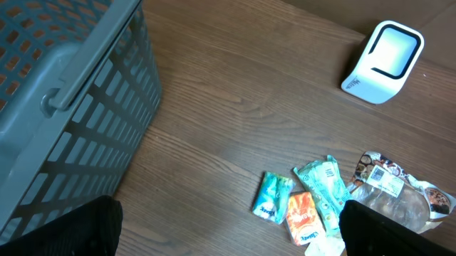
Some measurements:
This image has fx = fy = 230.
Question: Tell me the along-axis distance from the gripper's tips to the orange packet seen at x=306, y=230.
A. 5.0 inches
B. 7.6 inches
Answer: B. 7.6 inches

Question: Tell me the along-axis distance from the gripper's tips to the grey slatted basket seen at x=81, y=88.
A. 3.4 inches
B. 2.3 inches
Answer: A. 3.4 inches

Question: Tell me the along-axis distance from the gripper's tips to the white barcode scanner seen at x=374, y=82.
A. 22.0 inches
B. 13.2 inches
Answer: B. 13.2 inches

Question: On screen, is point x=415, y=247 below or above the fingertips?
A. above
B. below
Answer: B. below

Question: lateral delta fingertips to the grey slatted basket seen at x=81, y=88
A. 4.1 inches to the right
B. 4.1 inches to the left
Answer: B. 4.1 inches to the left

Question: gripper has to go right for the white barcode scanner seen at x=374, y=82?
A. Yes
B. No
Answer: A. Yes

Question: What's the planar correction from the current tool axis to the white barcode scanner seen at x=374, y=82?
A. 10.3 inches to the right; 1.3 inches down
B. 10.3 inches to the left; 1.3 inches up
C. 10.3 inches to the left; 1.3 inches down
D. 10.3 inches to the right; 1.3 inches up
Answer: A. 10.3 inches to the right; 1.3 inches down

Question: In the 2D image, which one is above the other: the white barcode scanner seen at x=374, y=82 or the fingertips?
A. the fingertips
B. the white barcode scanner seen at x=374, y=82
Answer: B. the white barcode scanner seen at x=374, y=82

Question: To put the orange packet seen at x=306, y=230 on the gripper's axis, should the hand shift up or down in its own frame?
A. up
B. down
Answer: B. down

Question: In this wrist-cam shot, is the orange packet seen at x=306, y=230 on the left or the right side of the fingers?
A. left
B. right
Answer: B. right

